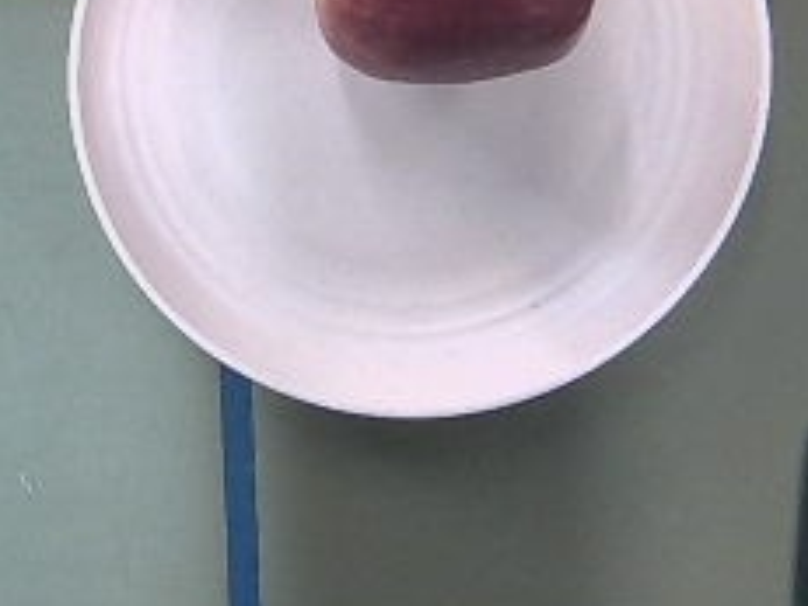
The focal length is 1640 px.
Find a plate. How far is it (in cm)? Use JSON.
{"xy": [386, 250], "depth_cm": 48.6}
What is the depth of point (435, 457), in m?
0.50
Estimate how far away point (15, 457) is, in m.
0.50
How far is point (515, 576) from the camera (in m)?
0.51
